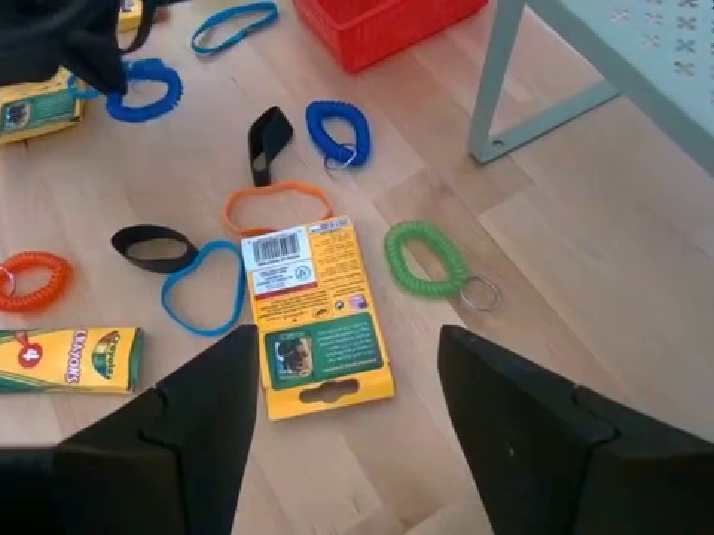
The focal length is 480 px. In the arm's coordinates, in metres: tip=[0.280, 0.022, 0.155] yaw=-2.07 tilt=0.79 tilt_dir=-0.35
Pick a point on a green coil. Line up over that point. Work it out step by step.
Green coil: at (420, 231)
Spot straight below the gripper: (375, 424)
Offset right in the picture ≈ 0.034 m
Offset up in the picture ≈ 0.114 m
Picture right, in the arm's axes = (cos(yaw), sin(yaw)) = (cos(-2.07), sin(-2.07)) = (-0.479, -0.878)
Picture up, in the arm's axes = (-sin(yaw), cos(yaw)) = (0.878, -0.479)
Move = offset right · picture right + offset up · picture up = 0.034 · (-0.479, -0.878) + 0.114 · (0.878, -0.479) = (0.084, -0.084) m
Target = tip + move = (0.280, 0.022) + (0.084, -0.084) = (0.364, -0.062) m
Distance to move = √(0.084² + (-0.084)²) = 0.119 m
Lined up to begin with (within 0.02 m)? 0.119 ≥ 0.02, so no
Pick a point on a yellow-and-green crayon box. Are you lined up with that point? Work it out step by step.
Yellow-and-green crayon box: at (63, 358)
Spot straight below the gripper: (375, 424)
Offset right in the picture ≈ -0.179 m
Offset up in the picture ≈ 0.036 m
Picture right, in the arm's axes = (cos(yaw), sin(yaw)) = (cos(-2.07), sin(-2.07)) = (-0.479, -0.878)
Picture up, in the arm's axes = (-sin(yaw), cos(yaw)) = (0.878, -0.479)
Move = offset right · picture right + offset up · picture up = -0.179 · (-0.479, -0.878) + 0.036 · (0.878, -0.479) = (0.117, 0.140) m
Target = tip + move = (0.280, 0.022) + (0.117, 0.140) = (0.397, 0.162) m
Distance to move = √(0.117² + 0.140²) = 0.182 m
Lined up (within 0.02 m)? 0.182 ≥ 0.02, so no
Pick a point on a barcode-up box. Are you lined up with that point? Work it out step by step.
Barcode-up box: at (323, 355)
Spot straight below the gripper: (375, 424)
Offset right in the picture ≈ -0.027 m
Offset up in the picture ≈ 0.035 m
Picture right, in the arm's axes = (cos(yaw), sin(yaw)) = (cos(-2.07), sin(-2.07)) = (-0.479, -0.878)
Picture up, in the arm's axes = (-sin(yaw), cos(yaw)) = (0.878, -0.479)
Move = offset right · picture right + offset up · picture up = -0.027 · (-0.479, -0.878) + 0.035 · (0.878, -0.479) = (0.044, 0.007) m
Target = tip + move = (0.280, 0.022) + (0.044, 0.007) = (0.324, 0.029) m
Distance to move = √(0.044² + 0.007²) = 0.045 m
Lined up (within 0.02 m)? 0.045 ≥ 0.02, so no
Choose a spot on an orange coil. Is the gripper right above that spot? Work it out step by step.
Orange coil: at (30, 260)
Spot straight below the gripper: (375, 424)
Offset right in the picture ≈ -0.226 m
Offset up in the picture ≈ 0.106 m
Picture right, in the arm's axes = (cos(yaw), sin(yaw)) = (cos(-2.07), sin(-2.07)) = (-0.479, -0.878)
Picture up, in the arm's axes = (-sin(yaw), cos(yaw)) = (0.878, -0.479)
Move = offset right · picture right + offset up · picture up = -0.226 · (-0.479, -0.878) + 0.106 · (0.878, -0.479) = (0.201, 0.148) m
Target = tip + move = (0.280, 0.022) + (0.201, 0.148) = (0.481, 0.170) m
Distance to move = √(0.201² + 0.148²) = 0.250 m
Lined up (within 0.02 m)? 0.250 ≥ 0.02, so no
